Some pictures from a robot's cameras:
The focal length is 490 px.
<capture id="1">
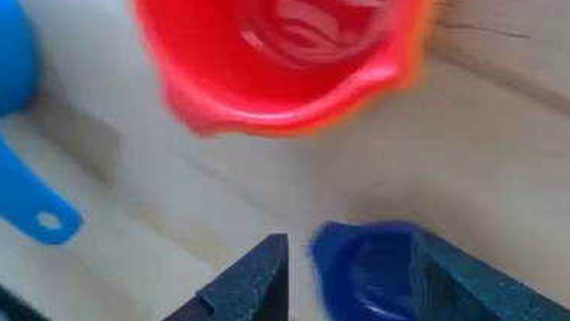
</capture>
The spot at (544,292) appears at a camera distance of 17 cm.
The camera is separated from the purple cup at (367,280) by 18 cm.
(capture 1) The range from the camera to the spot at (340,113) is 13 cm.
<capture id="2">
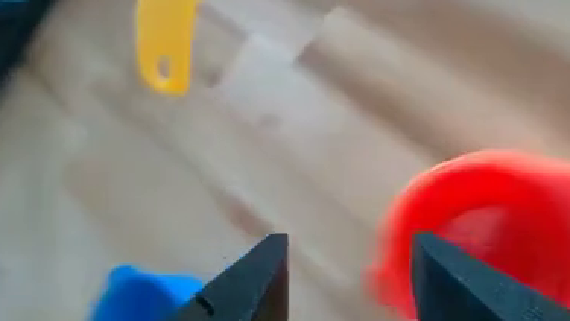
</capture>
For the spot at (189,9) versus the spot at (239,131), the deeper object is the spot at (239,131).
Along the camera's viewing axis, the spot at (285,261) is 9 cm out.
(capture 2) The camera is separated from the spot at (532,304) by 7 cm.
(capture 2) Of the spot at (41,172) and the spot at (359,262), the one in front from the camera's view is the spot at (359,262).
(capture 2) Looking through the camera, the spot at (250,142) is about 32 cm away.
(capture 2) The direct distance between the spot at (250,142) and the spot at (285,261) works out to 23 cm.
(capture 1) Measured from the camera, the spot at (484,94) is 16 cm away.
